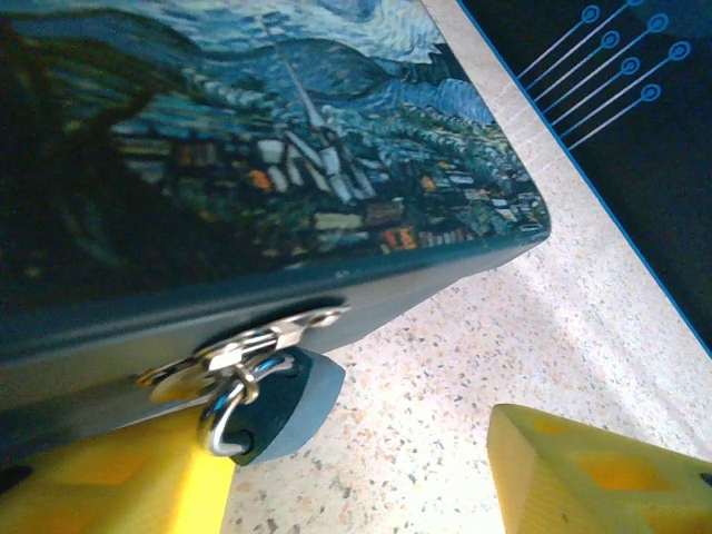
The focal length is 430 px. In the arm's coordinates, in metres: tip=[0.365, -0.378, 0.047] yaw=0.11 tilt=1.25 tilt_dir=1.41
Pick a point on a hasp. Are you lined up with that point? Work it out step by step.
Hasp: at (263, 340)
Going straight down, the gripper lands at: (282, 459)
Error right in the image ≈ -0.036 m
Error up in the image ≈ -0.002 m
Image right, in the arm's axes = (cos(yaw), sin(yaw)) = (cos(0.11), sin(0.11)) = (0.994, 0.110)
Image up, in the arm's axes = (-sin(yaw), cos(yaw)) = (-0.110, 0.994)
Move = error right × image right + error up × image up = -0.036 × (0.994, 0.110) + (-0.002) × (-0.110, 0.994) = (-0.036, -0.006) m
Target = tip + move = (0.365, -0.378) + (-0.036, -0.006) = (0.329, -0.384) m
Length of the move = √((-0.036)² + (-0.006)²) = 0.036 m
Lined up (within 0.02 m)? 0.036 ≥ 0.02, so no
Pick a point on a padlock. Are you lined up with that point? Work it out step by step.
Padlock: at (273, 402)
Going straight down, the gripper lands at: (282, 459)
Error right in the image ≈ -0.022 m
Error up in the image ≈ -0.001 m
Image right, in the arm's axes = (cos(yaw), sin(yaw)) = (cos(0.11), sin(0.11)) = (0.994, 0.110)
Image up, in the arm's axes = (-sin(yaw), cos(yaw)) = (-0.110, 0.994)
Move = error right × image right + error up × image up = -0.022 × (0.994, 0.110) + (-0.001) × (-0.110, 0.994) = (-0.022, -0.003) m
Target = tip + move = (0.365, -0.378) + (-0.022, -0.003) = (0.343, -0.381) m
Length of the move = √((-0.022)² + (-0.003)²) = 0.022 m
Lined up (within 0.02 m)? 0.022 ≥ 0.02, so no
